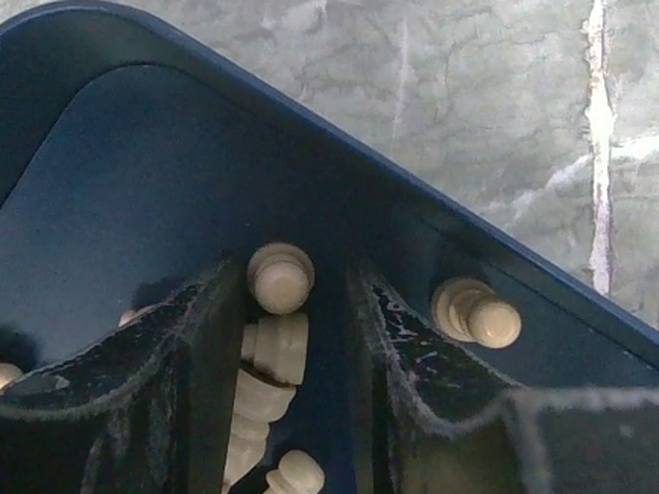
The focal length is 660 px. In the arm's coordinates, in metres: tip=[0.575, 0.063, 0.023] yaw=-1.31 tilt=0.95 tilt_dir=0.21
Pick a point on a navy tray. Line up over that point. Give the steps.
Navy tray: pixel (110, 163)
Spot straight below the gripper: (293, 268)
Offset right in the image ≈ -0.043 m
Offset up in the image ≈ 0.024 m
Image right, in the arm's axes = (cos(yaw), sin(yaw)) = (cos(-1.31), sin(-1.31)) = (0.258, -0.966)
Image up, in the arm's axes = (-sin(yaw), cos(yaw)) = (0.966, 0.258)
Move = offset right × image right + offset up × image up = -0.043 × (0.258, -0.966) + 0.024 × (0.966, 0.258) = (0.012, 0.048) m
New position = tip + move = (0.575, 0.063) + (0.012, 0.048) = (0.587, 0.111) m
Distance to move = √(0.012² + 0.048²) = 0.049 m
Lined up to begin with (within 0.02 m)? 0.049 ≥ 0.02, so no
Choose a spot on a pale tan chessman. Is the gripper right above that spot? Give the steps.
Pale tan chessman: pixel (476, 316)
Spot straight below the gripper: (293, 268)
Offset right in the image ≈ 0.038 m
Offset up in the image ≈ -0.009 m
Image right, in the arm's axes = (cos(yaw), sin(yaw)) = (cos(-1.31), sin(-1.31)) = (0.258, -0.966)
Image up, in the arm's axes = (-sin(yaw), cos(yaw)) = (0.966, 0.258)
Move = offset right × image right + offset up × image up = 0.038 × (0.258, -0.966) + (-0.009) × (0.966, 0.258) = (0.001, -0.039) m
New position = tip + move = (0.575, 0.063) + (0.001, -0.039) = (0.576, 0.024) m
Distance to move = √(0.001² + (-0.039)²) = 0.039 m
Lined up (within 0.02 m)? 0.039 ≥ 0.02, so no
